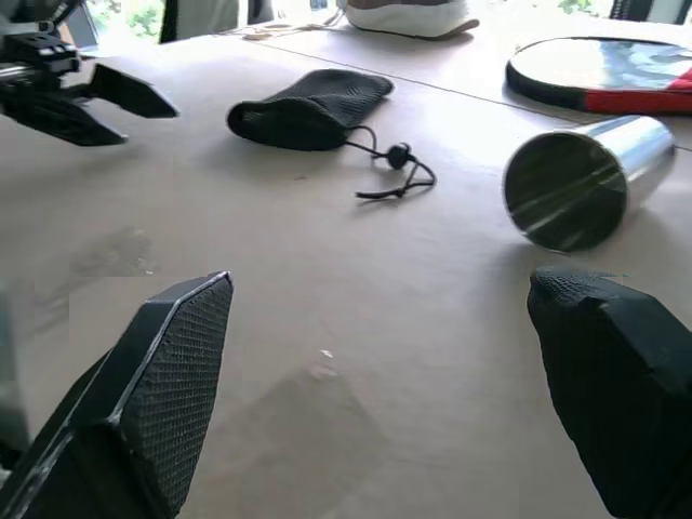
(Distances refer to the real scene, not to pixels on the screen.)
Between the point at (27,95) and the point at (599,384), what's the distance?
Around 40.5 cm
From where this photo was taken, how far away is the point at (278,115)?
Around 34.6 cm
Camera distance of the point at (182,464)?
Around 7.0 cm
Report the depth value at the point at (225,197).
Around 30.7 cm
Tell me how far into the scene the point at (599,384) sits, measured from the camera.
Around 7.1 cm
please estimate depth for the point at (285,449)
Around 15.3 cm
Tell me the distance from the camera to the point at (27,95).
Around 32.6 cm
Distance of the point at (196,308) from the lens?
Around 8.0 cm
